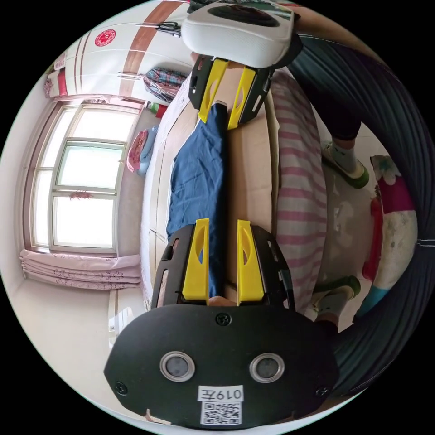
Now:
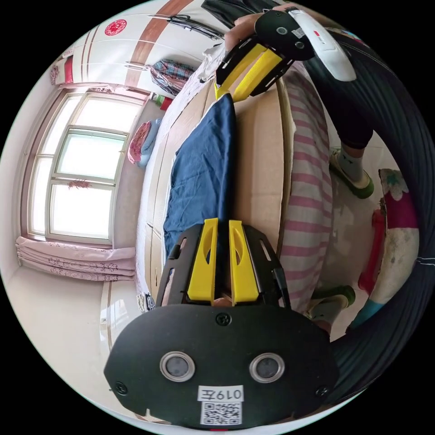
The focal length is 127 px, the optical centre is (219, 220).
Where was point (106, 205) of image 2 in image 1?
[109, 214]
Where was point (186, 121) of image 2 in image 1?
[181, 127]
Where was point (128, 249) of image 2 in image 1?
[132, 257]
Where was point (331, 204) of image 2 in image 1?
[326, 195]
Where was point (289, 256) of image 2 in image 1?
[284, 245]
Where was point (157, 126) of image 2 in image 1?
[154, 133]
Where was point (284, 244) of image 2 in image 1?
[278, 234]
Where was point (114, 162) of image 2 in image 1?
[114, 172]
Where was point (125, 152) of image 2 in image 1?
[124, 161]
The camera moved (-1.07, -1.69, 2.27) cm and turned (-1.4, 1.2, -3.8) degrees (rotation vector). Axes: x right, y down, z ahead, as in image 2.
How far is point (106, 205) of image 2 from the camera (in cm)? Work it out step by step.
Match in image 1: (109, 214)
Lens distortion: too large to triangulate
Estimated depth ~ 251.3 cm
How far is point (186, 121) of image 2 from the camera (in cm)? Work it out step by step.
Match in image 1: (181, 127)
Lens distortion: too large to triangulate
Estimated depth ~ 63.0 cm
